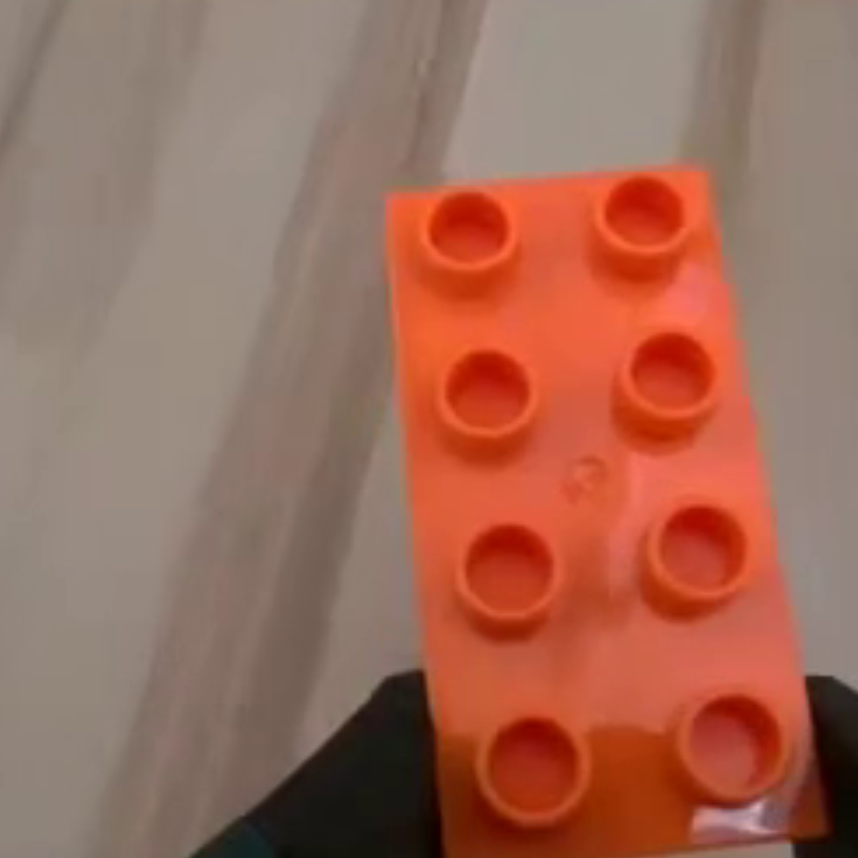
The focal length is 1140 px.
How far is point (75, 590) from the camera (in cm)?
16.0
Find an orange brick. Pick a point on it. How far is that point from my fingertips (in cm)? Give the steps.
Where the fingertips would meet: at (614, 719), depth ≈ 10.9 cm
Orange brick: at (604, 513), depth ≈ 10.0 cm
Ahead = object depth − fingertip depth = 10.0 − 10.9 = -0.9 cm
Right of the fingertips ≈ -0.2 cm
Down from the fingertips ≈ -2.0 cm
Distance = √(ahead² + right² + down²) = √((-0.9)² + (-0.2)² + (-2.0)²) = 2.2 cm
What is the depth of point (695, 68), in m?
0.184
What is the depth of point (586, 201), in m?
0.109
